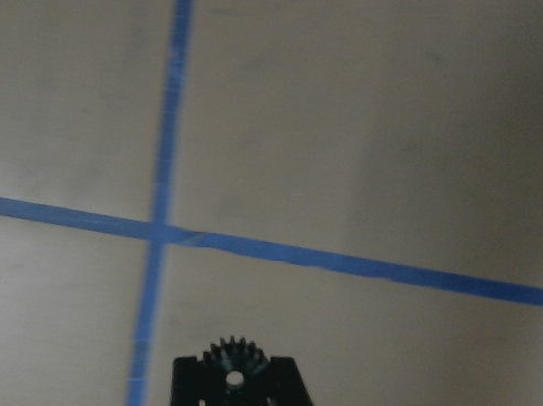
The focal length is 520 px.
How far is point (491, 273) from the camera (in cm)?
27.7
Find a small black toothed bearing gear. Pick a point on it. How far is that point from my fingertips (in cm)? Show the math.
Where the fingertips would meet: pixel (233, 389), depth ≈ 16.0 cm
Small black toothed bearing gear: pixel (233, 367), depth ≈ 14.8 cm
Forward = object depth - fingertip depth = 14.8 - 16.0 = -1.2 cm
Right of the fingertips ≈ -0.1 cm
Down from the fingertips ≈ -1.1 cm
Straight-line distance = √(forward² + right² + down²) = √((-1.2)² + (-0.1)² + (-1.1)²) = 1.6 cm
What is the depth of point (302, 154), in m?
0.274
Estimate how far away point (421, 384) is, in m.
0.286
